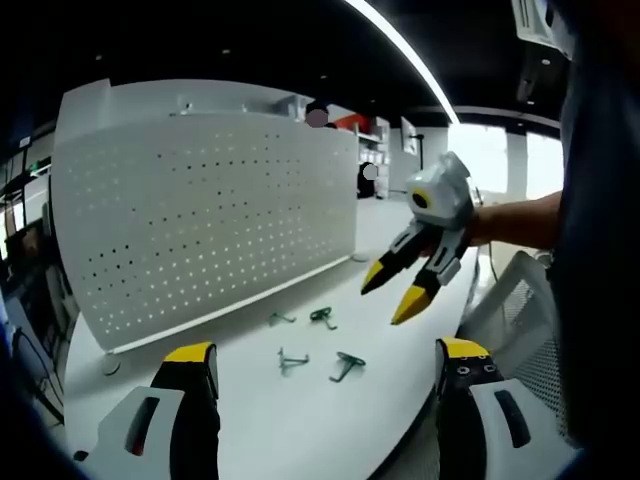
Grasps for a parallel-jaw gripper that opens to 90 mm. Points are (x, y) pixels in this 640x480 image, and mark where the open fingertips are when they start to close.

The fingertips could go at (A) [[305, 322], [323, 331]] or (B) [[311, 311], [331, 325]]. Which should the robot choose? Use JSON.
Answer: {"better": "B", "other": "misses"}

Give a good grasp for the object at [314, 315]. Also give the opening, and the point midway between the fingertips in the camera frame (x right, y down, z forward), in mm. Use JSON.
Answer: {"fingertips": [[299, 321], [342, 312]], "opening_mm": 83, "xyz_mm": [-4, 130, 370]}

